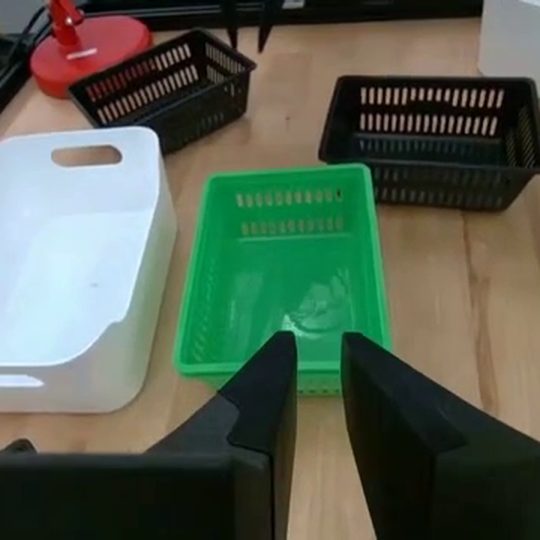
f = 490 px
Suppose the lens faces north horizontally: is the white basket @ (18, 320) more to the east or west of the image centre? west
Would a gripper entering from the right border of the photo reach the black basket @ (441, 132) sooner than one entering from the left border? yes
